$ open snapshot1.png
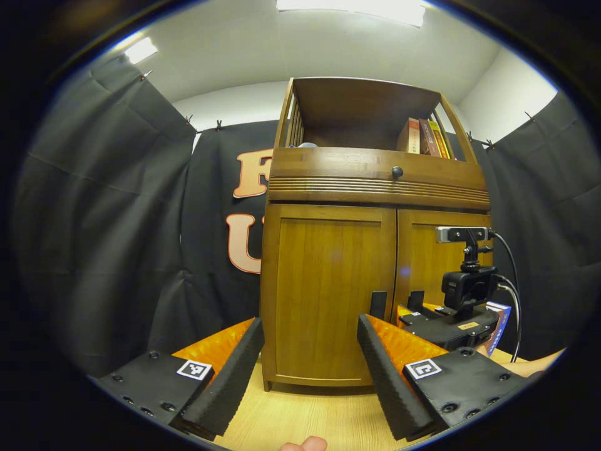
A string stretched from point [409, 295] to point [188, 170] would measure 126.4 centimetres.
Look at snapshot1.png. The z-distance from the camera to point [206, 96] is 150.8 centimetres.
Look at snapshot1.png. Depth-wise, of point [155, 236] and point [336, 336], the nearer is point [336, 336].
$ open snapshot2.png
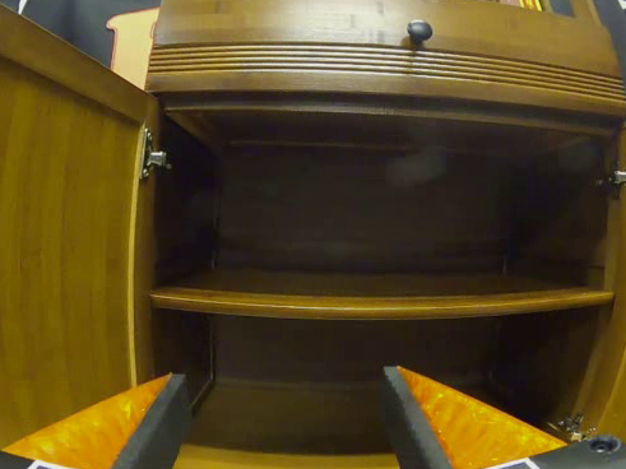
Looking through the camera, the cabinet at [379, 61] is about 37.9 centimetres away.
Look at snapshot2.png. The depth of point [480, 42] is 37.8 centimetres.
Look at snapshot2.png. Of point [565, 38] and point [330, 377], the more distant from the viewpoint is point [330, 377].
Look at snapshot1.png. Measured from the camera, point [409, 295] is 36.3 centimetres away.
